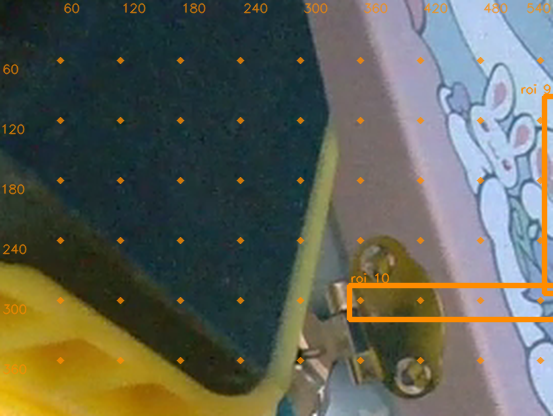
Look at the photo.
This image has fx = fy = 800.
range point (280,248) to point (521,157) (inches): 3.5
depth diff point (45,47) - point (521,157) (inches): -4.0
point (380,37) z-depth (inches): 4.8
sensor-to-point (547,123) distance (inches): 6.0
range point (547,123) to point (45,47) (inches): 5.0
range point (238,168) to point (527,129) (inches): 4.0
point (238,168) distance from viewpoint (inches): 2.2
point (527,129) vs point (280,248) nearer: point (280,248)
